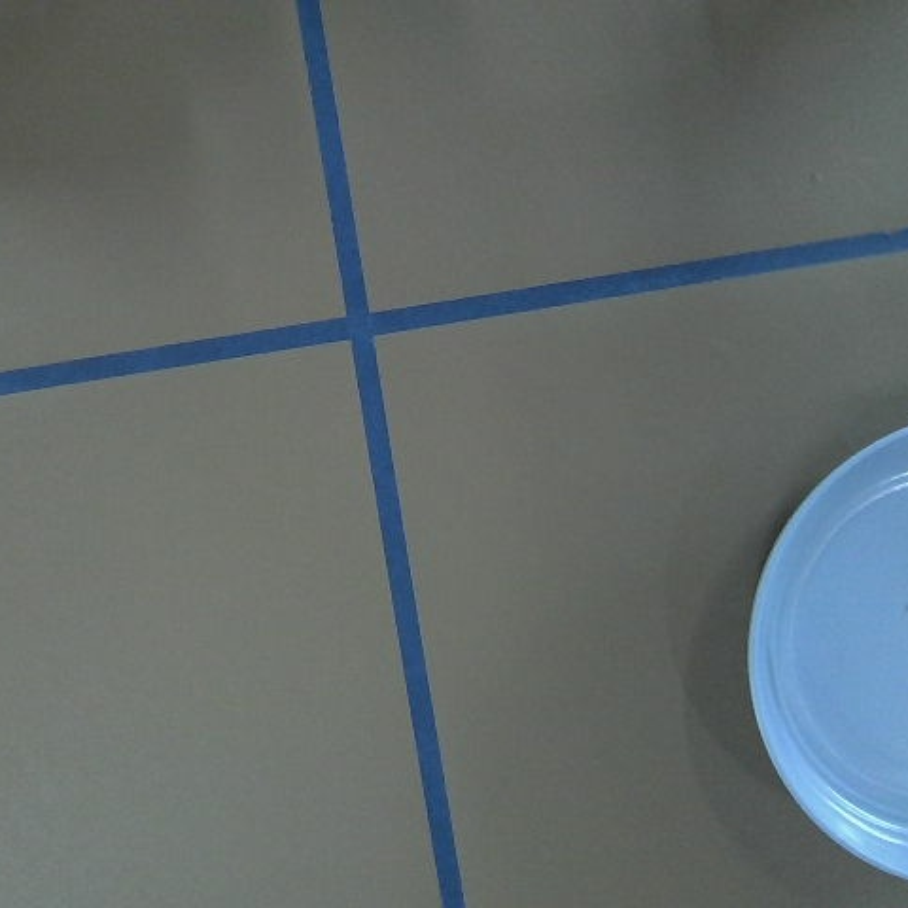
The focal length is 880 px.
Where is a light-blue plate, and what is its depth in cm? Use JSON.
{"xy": [888, 653], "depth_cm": 38.8}
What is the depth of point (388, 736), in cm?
38.9
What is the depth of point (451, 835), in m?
0.391
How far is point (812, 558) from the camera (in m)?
0.383
